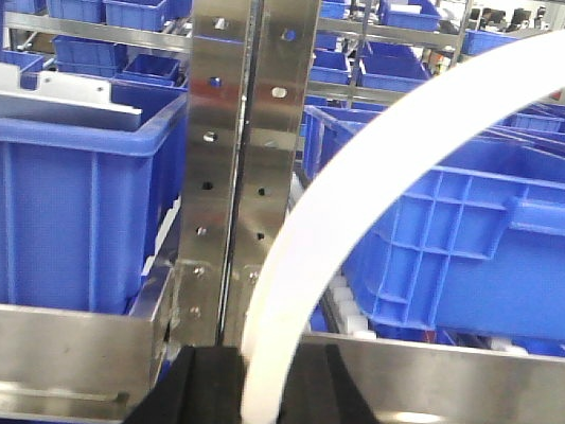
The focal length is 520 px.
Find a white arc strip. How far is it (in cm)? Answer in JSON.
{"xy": [277, 318], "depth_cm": 9.7}
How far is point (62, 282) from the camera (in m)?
0.422
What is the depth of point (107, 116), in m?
0.430
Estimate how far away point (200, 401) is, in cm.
9.2
